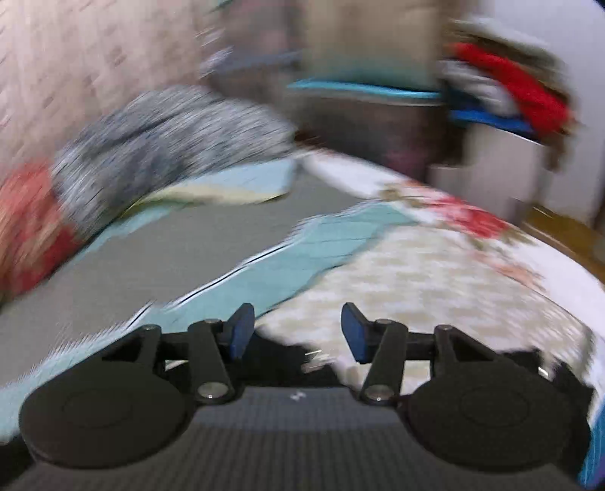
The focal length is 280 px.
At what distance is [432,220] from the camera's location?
1.149 feet

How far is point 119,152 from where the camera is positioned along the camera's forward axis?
0.505 m

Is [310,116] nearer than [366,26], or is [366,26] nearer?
[366,26]

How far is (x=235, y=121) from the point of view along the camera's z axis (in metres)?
0.574

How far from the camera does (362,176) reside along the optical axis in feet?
1.560

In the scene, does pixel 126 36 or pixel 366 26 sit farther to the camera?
pixel 126 36

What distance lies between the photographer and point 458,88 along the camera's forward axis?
354 millimetres

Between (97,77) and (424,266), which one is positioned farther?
(97,77)

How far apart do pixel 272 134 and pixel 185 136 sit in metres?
0.190

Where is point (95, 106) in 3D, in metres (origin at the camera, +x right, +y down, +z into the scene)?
(-0.801, -0.539, 0.816)

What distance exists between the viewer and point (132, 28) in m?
0.735

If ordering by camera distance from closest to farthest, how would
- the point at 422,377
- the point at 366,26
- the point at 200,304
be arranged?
the point at 422,377
the point at 200,304
the point at 366,26

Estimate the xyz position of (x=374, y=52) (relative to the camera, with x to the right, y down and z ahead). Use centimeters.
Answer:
(14.4, -35.1, 42.4)

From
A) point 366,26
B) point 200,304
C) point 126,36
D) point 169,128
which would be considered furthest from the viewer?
point 126,36

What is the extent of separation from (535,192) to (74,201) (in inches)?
33.91

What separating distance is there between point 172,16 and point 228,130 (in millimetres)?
823

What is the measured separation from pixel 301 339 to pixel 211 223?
266 millimetres

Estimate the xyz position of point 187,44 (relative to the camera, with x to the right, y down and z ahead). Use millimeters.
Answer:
(-462, -838, 916)

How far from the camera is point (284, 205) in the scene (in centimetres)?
44.3

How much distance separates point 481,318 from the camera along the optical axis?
22.5 centimetres

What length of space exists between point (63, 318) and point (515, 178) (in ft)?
2.511

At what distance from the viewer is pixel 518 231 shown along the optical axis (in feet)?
1.029

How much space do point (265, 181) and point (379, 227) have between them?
0.239 metres
